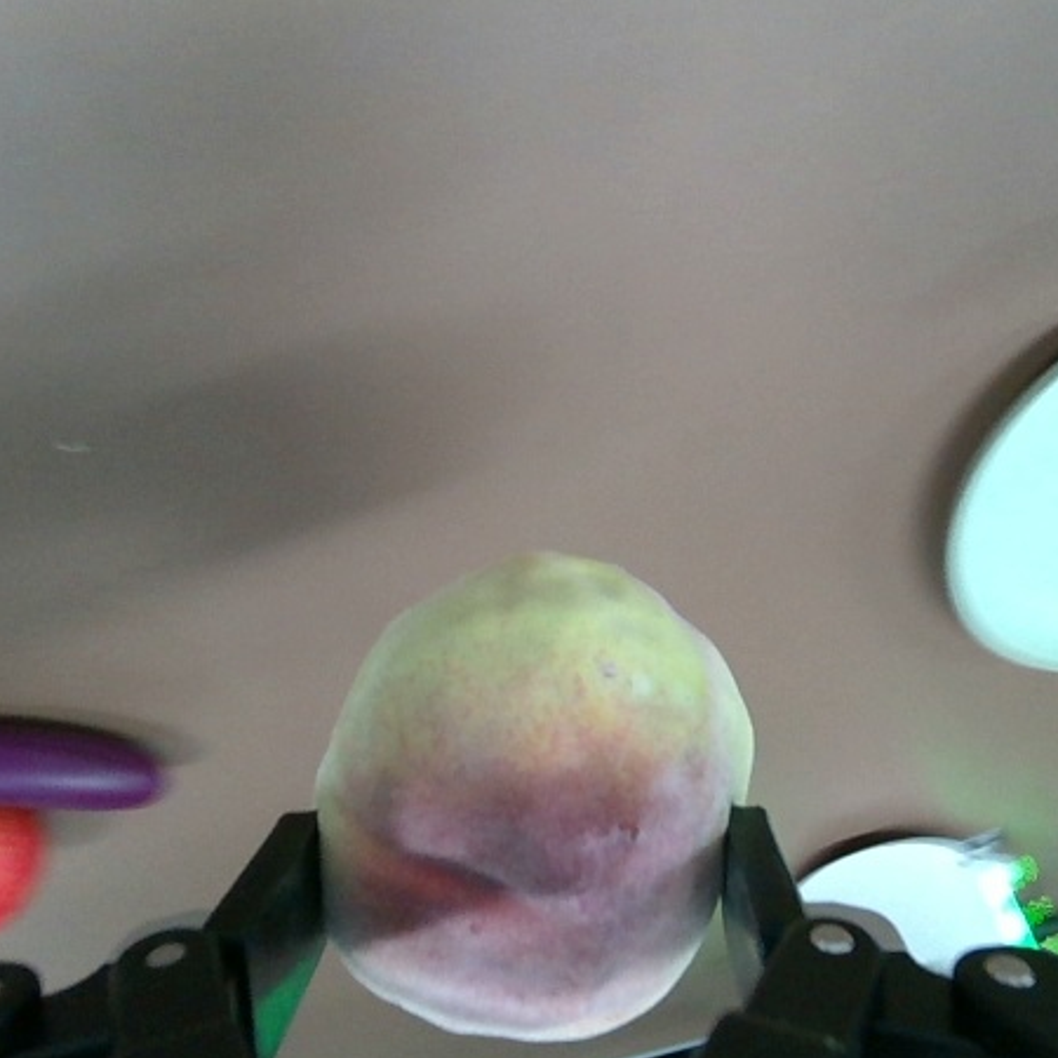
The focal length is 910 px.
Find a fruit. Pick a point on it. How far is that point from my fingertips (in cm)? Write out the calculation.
Where the fingertips would meet: pixel (524, 842), depth ≈ 16.4 cm
Fruit: pixel (534, 777), depth ≈ 12.8 cm
Ahead = object depth - fingertip depth = 12.8 - 16.4 = -3.6 cm
Right of the fingertips ≈ 0.4 cm
Down from the fingertips ≈ -2.2 cm
Straight-line distance = √(ahead² + right² + down²) = √((-3.6)² + 0.4² + (-2.2)²) = 4.2 cm
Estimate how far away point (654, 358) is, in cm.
39.2
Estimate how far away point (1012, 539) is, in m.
0.464
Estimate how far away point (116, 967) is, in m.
0.108
